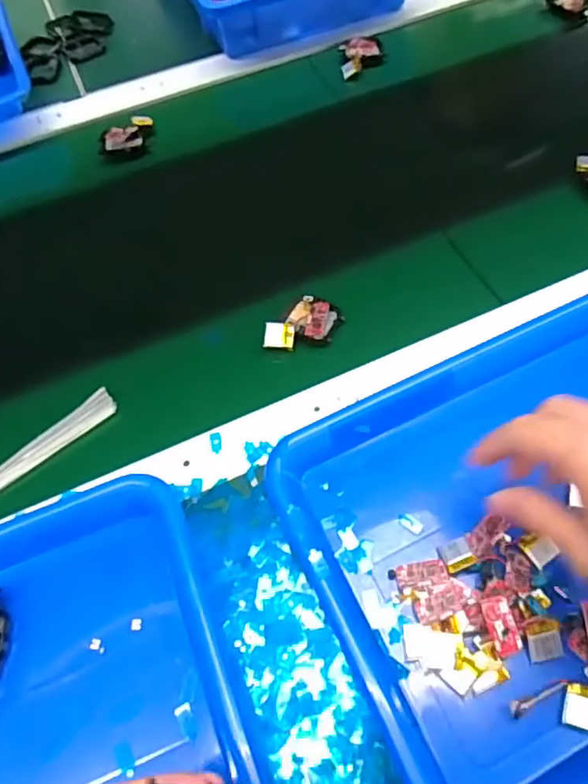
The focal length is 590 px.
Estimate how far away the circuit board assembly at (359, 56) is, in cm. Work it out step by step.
Opposite edges: (338, 50), (384, 50)
Actual size: about 5.0 cm
Apparent size = 384 - 338 = 46 px
Distance from the camera = focal length * actual size / apparent size = 590 * 5.0 / 46 = 64.1 cm
